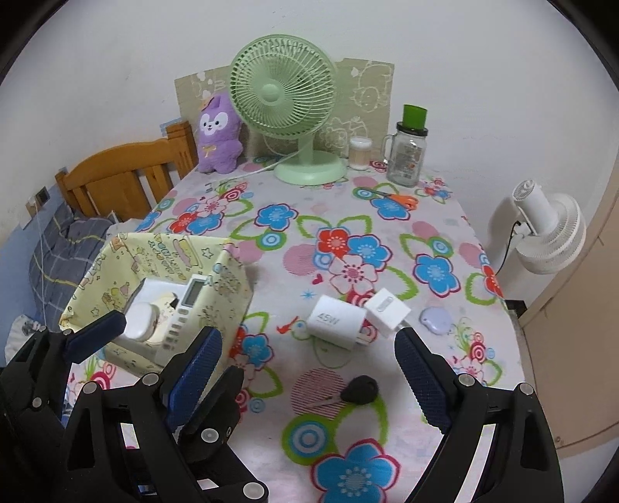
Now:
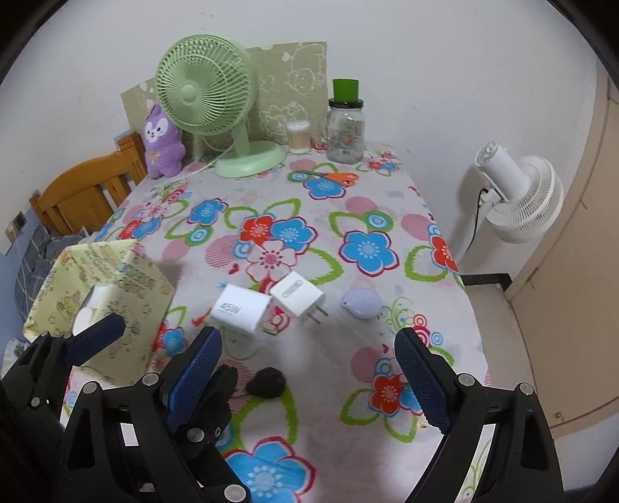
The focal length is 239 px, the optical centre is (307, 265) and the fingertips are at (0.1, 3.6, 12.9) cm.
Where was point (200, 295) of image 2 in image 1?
[284, 303]
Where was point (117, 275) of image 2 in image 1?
[212, 276]
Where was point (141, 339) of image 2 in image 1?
[225, 345]
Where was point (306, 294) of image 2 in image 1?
[397, 310]
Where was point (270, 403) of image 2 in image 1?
[363, 409]
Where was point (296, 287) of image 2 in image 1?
[388, 303]
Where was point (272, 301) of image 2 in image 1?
[367, 314]
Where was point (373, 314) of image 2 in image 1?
[446, 330]
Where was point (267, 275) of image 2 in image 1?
[351, 288]
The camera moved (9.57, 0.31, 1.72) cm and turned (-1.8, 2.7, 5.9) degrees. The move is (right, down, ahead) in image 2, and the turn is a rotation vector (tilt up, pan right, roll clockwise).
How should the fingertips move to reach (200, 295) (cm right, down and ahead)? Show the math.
In image 1: (284, 303)
Lens distortion: too large to triangulate
Depth by eye ≈ 27.9 cm
Right of the camera ≈ -13.5 cm
Down from the camera ≈ 3.8 cm
From the fingertips = (right, down, depth) − fingertips = (-13.5, 3.8, 27.9) − (0.1, 3.6, 12.9) = (-13.6, 0.2, 15.0) cm
If I closed now, would that point be between the fingertips? no
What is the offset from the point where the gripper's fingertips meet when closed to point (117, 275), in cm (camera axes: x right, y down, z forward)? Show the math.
In image 1: (212, 276)
Lens distortion: too large to triangulate
Depth by eye ≈ 18.2 cm
Right of the camera ≈ -19.0 cm
Down from the camera ≈ 1.0 cm
From the fingertips = (right, down, depth) − fingertips = (-19.0, 1.0, 18.2) − (0.1, 3.6, 12.9) = (-19.1, -2.6, 5.3) cm
If I closed now, would that point be between the fingertips? no
